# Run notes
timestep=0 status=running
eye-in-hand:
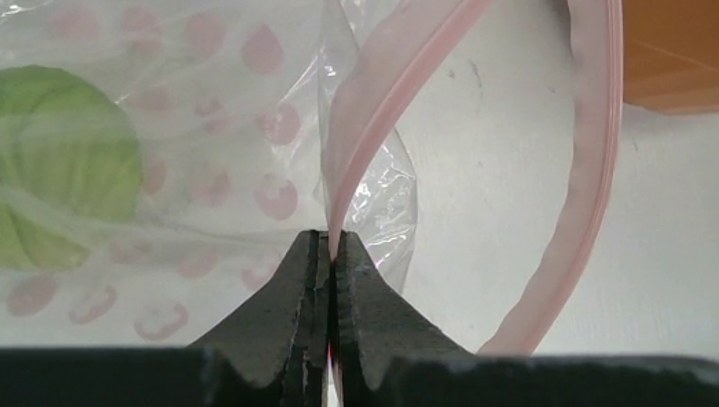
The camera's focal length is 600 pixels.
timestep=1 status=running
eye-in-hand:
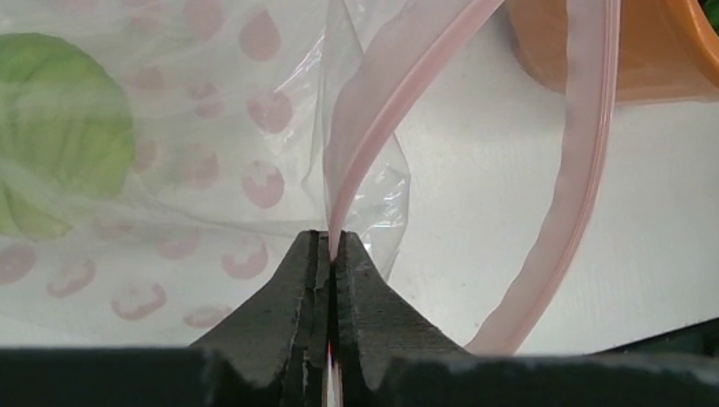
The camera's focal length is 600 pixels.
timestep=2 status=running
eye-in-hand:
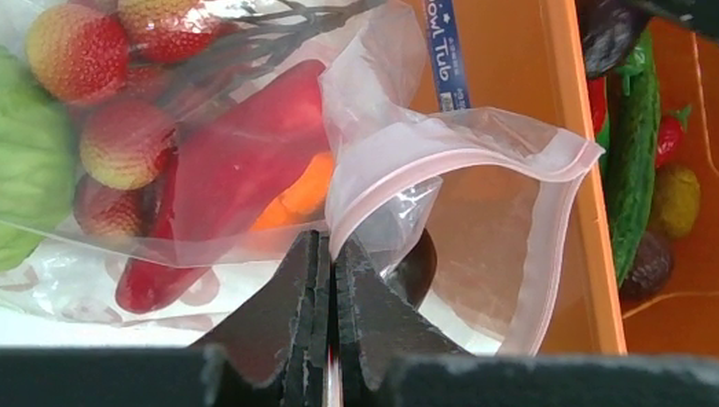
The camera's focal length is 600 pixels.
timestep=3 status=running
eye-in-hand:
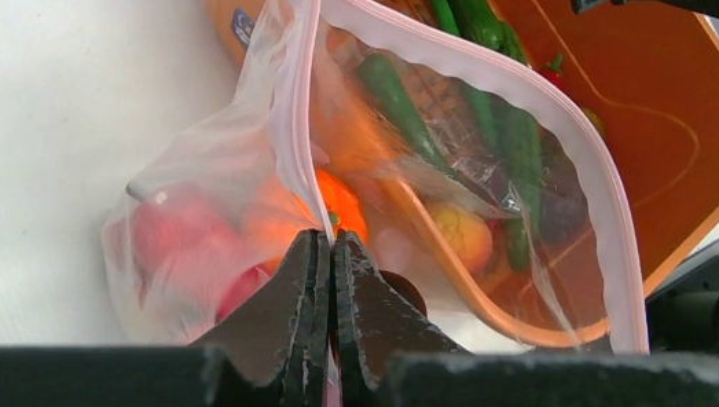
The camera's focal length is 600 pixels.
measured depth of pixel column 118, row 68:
0.44m
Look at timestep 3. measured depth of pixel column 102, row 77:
0.43m
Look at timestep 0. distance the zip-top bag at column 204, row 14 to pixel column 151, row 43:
0.04m
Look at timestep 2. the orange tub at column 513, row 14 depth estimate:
0.25m
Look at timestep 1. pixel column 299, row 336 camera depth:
0.08m
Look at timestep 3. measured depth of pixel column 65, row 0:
0.43m
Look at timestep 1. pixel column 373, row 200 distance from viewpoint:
0.37m
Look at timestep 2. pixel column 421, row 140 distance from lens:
0.15m
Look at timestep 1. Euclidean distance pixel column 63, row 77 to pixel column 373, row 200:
0.19m
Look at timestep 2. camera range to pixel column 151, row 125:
0.24m
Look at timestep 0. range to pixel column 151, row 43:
0.34m
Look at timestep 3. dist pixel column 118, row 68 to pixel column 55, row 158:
0.08m
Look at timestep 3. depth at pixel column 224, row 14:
0.41m
